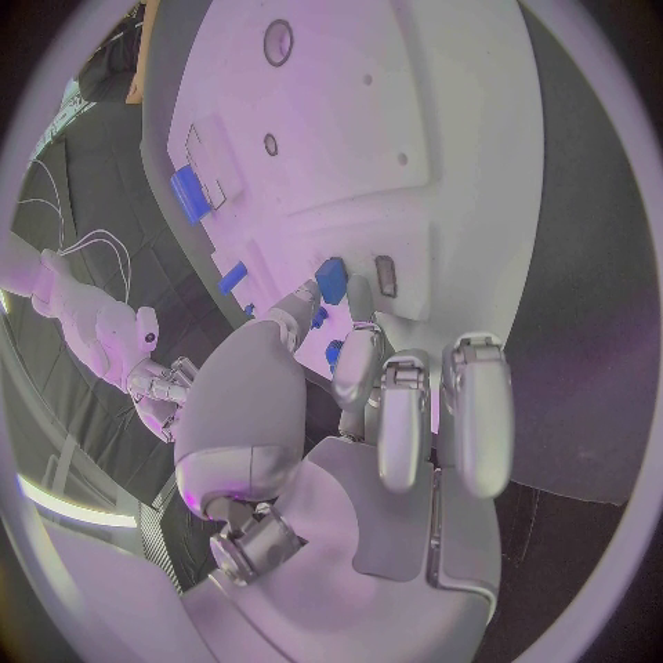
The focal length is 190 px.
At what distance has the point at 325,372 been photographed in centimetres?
30.9

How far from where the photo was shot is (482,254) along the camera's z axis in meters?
0.070

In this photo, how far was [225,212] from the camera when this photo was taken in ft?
0.596

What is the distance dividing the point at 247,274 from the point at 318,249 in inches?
5.16

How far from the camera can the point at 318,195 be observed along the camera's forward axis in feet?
0.322

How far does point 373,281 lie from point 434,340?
0.058 meters

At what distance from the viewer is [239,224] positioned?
17.9 centimetres

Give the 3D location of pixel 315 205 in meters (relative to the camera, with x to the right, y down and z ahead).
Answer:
(-0.011, -0.063, 0.104)

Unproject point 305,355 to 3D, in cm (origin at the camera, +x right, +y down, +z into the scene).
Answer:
(-4.9, 2.9, 32.2)

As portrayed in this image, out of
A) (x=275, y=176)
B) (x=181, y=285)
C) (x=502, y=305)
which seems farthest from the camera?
(x=181, y=285)

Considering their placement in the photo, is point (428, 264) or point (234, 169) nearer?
point (428, 264)

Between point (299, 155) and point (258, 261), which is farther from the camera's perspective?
point (258, 261)

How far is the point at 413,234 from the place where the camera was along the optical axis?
8.1 cm

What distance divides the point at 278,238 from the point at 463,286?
0.147m

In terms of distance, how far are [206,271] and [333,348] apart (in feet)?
1.398

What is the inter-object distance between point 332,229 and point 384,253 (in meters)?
0.037

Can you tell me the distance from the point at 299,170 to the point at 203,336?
1.209 meters

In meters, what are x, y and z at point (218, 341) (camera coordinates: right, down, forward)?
(-0.775, 0.038, 1.122)

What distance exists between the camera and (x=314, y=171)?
0.090 metres

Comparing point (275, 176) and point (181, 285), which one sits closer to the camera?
point (275, 176)

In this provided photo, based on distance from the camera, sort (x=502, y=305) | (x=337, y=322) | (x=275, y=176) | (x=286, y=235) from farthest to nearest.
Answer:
(x=337, y=322) > (x=286, y=235) > (x=275, y=176) > (x=502, y=305)

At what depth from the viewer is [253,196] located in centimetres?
13.9

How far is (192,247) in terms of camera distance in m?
0.374
